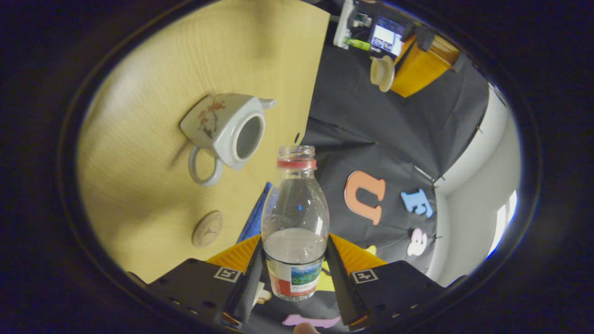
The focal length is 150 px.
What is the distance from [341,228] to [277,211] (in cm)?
65.9

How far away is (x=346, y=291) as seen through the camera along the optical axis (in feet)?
0.202

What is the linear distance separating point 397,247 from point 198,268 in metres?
0.843

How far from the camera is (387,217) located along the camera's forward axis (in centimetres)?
63.7

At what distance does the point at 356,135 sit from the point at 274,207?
2.576ft

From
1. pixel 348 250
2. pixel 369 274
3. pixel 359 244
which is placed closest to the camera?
pixel 369 274

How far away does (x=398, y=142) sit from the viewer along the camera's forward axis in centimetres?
68.7

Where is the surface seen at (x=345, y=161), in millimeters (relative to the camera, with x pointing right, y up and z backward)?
(255, 112, -721)

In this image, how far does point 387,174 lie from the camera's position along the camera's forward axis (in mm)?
680

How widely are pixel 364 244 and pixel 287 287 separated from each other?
662 millimetres

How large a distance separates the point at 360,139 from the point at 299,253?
78.2 centimetres

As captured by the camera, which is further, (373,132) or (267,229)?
(373,132)

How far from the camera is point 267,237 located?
113 mm

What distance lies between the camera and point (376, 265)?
0.078m

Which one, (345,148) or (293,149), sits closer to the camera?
(293,149)

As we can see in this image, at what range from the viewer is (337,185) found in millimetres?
721

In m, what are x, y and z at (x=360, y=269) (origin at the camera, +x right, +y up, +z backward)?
(0.044, -0.066, -0.077)

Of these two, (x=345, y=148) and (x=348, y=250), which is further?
(x=345, y=148)

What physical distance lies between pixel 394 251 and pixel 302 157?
0.817 m

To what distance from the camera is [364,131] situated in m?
0.732

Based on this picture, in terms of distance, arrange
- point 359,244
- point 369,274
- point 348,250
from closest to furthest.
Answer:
1. point 369,274
2. point 348,250
3. point 359,244

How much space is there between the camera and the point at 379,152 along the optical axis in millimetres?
697

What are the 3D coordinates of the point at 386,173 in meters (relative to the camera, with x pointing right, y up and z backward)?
(0.473, 0.048, -0.681)
